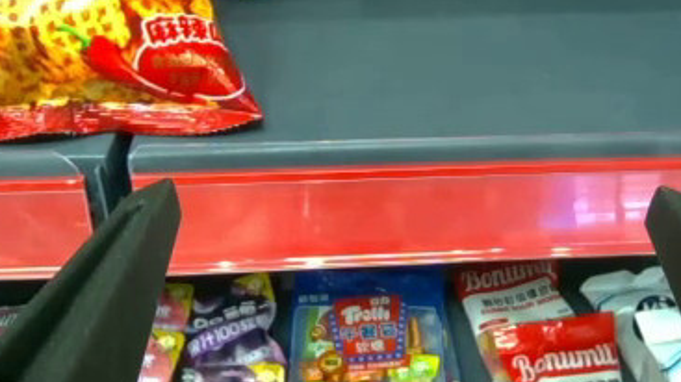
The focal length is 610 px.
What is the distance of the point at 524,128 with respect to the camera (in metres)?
0.23

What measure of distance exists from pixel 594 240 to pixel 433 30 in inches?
4.95

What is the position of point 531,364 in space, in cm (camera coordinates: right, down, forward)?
(18.0, 16.3, 55.1)

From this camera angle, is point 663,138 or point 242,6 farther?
point 242,6

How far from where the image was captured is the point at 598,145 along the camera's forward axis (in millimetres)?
228

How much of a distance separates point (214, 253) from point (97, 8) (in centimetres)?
9.3

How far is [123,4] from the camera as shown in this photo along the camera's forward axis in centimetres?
21.3

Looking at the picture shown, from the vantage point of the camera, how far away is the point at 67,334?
8.6 cm

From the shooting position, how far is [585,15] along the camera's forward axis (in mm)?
303

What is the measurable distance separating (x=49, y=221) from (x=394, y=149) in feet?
0.43

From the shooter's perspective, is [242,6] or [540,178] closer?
[540,178]

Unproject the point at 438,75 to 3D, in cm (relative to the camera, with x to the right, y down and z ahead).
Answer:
(4.3, -5.0, 26.2)

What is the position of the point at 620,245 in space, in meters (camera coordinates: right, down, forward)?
(0.113, 0.022, 0.236)

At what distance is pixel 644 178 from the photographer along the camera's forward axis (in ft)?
0.74

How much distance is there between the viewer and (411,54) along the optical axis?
27.4 centimetres

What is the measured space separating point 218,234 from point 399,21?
143mm

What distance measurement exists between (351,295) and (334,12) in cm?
37.2

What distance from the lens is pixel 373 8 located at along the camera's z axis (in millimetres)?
308

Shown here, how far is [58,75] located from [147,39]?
0.03 metres

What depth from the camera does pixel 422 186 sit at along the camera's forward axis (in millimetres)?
225

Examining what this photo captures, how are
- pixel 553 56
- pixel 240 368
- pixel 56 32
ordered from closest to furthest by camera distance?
pixel 56 32 < pixel 553 56 < pixel 240 368

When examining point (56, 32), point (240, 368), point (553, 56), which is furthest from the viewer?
point (240, 368)

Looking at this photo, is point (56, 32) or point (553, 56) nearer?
point (56, 32)
